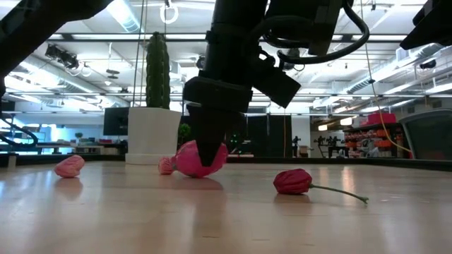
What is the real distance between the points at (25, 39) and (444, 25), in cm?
53.1
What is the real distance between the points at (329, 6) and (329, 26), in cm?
1.7
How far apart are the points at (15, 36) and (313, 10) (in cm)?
40.0
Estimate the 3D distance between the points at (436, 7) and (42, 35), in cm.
50.8
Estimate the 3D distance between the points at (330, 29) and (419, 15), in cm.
22.0
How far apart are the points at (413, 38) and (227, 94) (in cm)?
25.7
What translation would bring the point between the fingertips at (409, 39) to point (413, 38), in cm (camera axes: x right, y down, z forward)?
1.4, -0.7, 1.3
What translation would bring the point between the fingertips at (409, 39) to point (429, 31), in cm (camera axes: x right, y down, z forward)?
0.2, 0.0, -2.4
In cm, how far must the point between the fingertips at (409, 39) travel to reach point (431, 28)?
2.5
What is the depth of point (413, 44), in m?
0.277
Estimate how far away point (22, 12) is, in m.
0.322
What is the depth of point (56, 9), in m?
0.324
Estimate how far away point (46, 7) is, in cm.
31.6
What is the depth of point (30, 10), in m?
0.318
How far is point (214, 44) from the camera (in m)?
0.247
